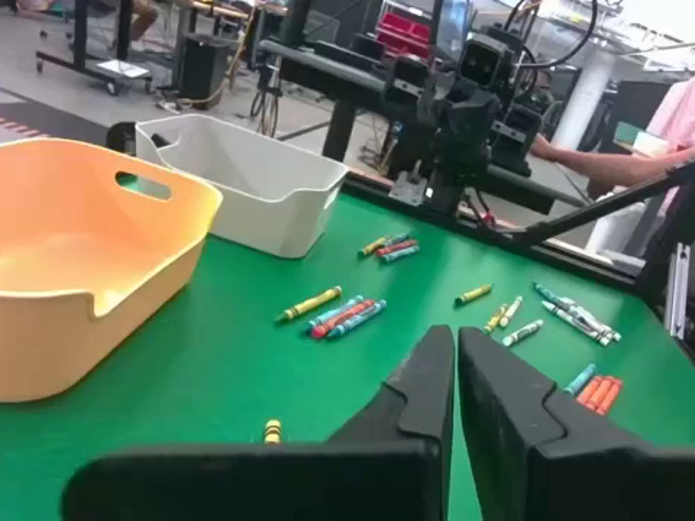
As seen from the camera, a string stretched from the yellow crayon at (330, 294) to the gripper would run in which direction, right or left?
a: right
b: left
a
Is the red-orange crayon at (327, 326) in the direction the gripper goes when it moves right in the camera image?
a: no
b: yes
a
